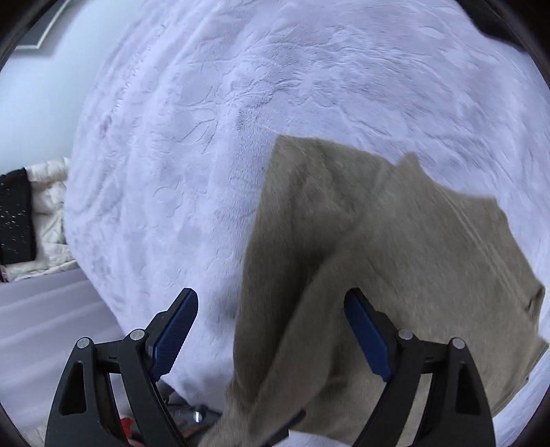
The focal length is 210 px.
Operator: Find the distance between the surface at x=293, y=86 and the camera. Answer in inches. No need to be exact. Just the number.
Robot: 6
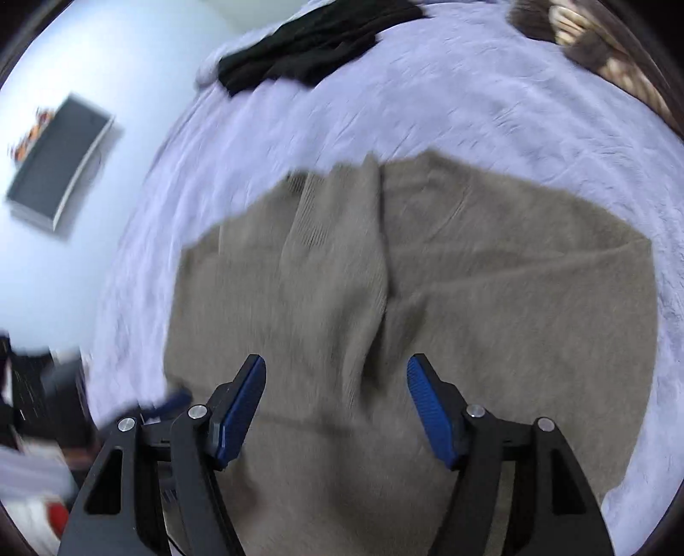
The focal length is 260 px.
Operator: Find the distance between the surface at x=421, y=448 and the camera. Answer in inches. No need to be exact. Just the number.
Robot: 5
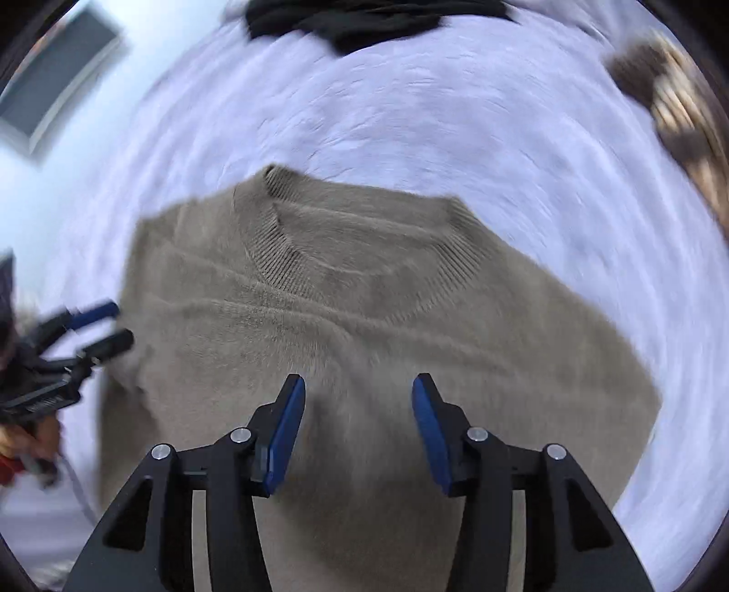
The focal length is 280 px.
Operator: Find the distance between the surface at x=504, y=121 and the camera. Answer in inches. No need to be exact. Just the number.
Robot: 7
